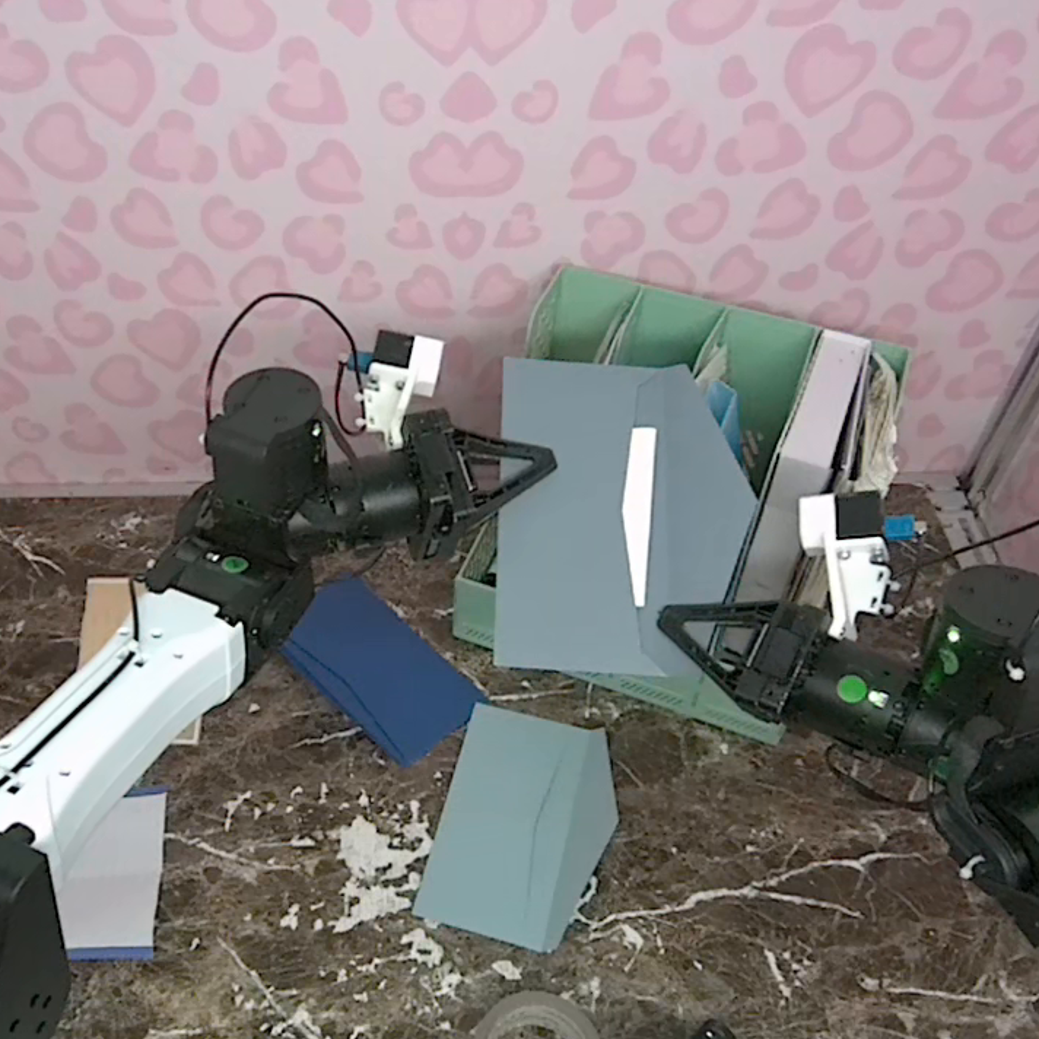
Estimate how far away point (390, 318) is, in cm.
111.3
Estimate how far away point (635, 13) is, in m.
0.894
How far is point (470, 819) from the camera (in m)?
0.974
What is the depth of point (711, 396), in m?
0.949
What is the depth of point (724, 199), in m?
1.017
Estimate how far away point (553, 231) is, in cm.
104.4
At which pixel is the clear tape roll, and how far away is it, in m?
(549, 1007), 0.827 m
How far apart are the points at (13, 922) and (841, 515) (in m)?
0.499
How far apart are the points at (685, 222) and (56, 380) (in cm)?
66.2
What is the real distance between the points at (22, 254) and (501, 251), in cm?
46.1
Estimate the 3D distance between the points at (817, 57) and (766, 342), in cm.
23.8
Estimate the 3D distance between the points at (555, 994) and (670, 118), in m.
0.751
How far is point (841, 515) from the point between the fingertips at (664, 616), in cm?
12.2
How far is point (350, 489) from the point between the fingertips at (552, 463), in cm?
14.2
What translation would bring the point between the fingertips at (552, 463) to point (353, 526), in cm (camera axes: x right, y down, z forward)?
-13.0, 4.4, -4.6
